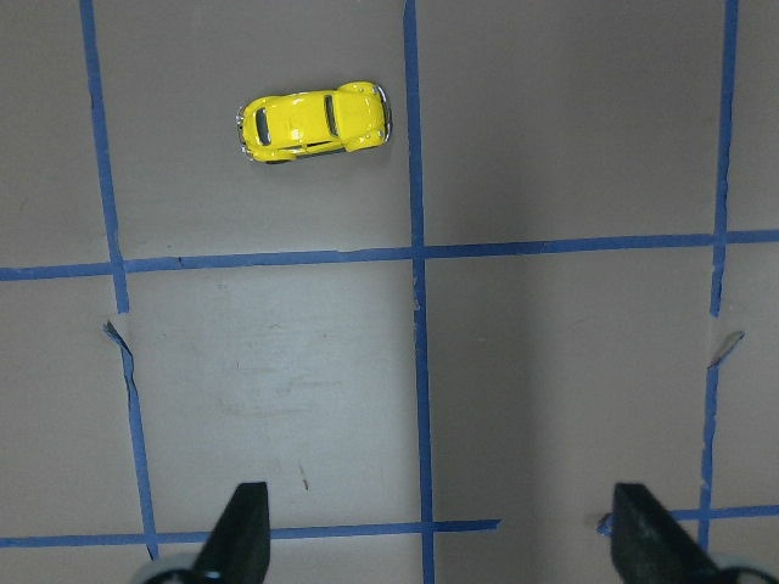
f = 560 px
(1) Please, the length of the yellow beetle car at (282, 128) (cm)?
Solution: around 11.5 centimeters
